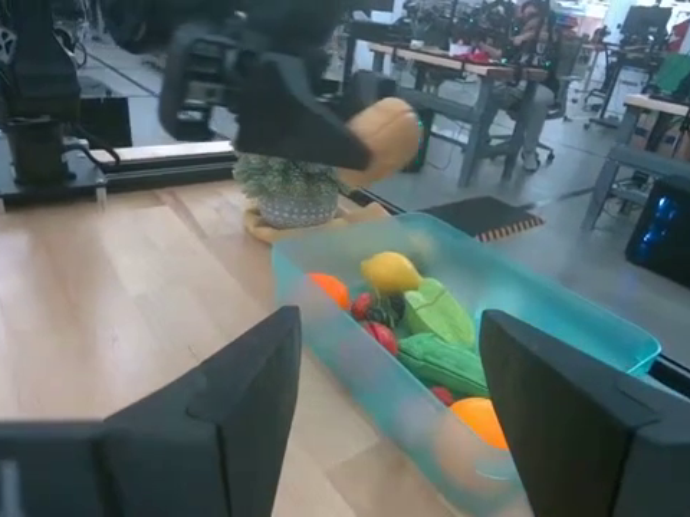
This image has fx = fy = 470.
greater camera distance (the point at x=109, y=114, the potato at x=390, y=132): The point at x=109, y=114
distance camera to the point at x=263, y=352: 79mm
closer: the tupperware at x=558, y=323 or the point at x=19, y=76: The tupperware at x=558, y=323
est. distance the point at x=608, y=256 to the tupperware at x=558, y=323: 2912mm
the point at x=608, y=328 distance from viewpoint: 361mm
